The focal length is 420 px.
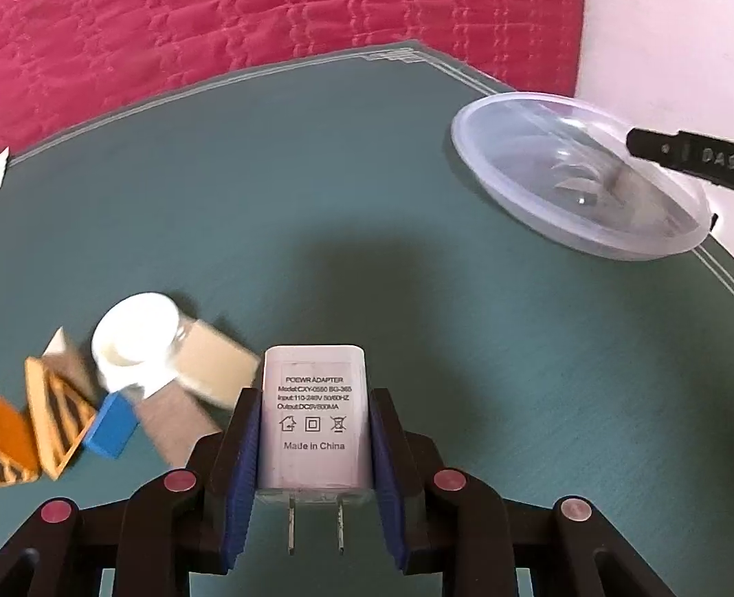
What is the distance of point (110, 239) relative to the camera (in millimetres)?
278

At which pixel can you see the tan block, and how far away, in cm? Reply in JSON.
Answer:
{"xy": [213, 363], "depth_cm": 18.9}

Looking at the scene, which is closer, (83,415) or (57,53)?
(83,415)

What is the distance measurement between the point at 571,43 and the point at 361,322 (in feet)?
3.025

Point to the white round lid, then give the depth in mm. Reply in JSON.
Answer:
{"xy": [134, 339], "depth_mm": 190}

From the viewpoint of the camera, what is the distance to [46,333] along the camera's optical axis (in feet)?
0.715

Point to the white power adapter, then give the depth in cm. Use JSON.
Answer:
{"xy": [313, 421], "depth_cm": 10.6}

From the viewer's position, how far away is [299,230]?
276mm

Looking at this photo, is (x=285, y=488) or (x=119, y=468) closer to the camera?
(x=285, y=488)

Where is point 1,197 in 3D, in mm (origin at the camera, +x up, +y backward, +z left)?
(116, -340, 415)

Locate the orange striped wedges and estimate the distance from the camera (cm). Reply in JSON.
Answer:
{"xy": [41, 432], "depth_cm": 15.1}

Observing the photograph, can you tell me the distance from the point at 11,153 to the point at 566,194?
676 mm

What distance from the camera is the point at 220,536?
2.59 inches

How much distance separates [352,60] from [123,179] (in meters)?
0.357

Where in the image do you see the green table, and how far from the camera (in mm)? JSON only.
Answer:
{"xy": [316, 232], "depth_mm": 274}

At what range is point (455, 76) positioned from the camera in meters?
0.473

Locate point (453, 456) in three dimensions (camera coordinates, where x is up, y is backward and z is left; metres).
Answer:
(-0.069, -0.176, -0.039)

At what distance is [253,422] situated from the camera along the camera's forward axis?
0.336ft

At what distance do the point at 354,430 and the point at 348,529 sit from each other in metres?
0.076

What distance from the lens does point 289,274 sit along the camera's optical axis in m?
0.250

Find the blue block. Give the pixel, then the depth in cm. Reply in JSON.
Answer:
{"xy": [110, 428], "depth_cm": 16.3}

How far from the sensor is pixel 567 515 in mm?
69
